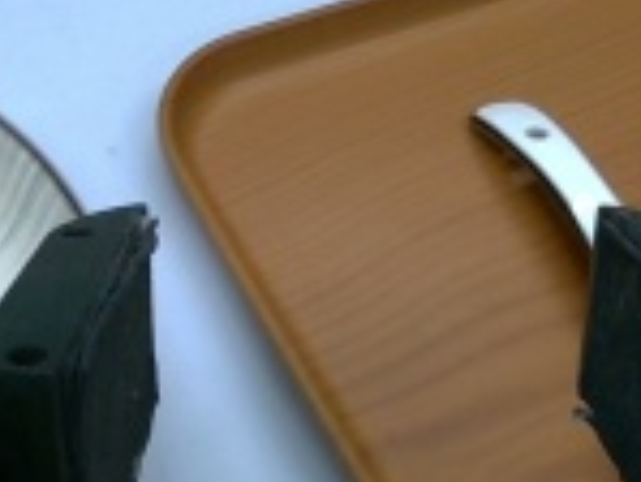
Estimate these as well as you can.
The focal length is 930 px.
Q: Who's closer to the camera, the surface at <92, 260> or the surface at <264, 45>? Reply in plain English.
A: the surface at <92, 260>
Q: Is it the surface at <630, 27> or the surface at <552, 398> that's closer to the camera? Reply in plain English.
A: The nearer one is the surface at <552, 398>.
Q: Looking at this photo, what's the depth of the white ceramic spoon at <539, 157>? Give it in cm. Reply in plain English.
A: That's 23 centimetres.
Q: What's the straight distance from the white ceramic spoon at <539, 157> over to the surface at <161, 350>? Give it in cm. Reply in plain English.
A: 10 centimetres or so.
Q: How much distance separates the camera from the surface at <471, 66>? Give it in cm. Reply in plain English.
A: Looks like 26 centimetres.
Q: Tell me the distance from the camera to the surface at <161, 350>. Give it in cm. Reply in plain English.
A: 20 centimetres, roughly.
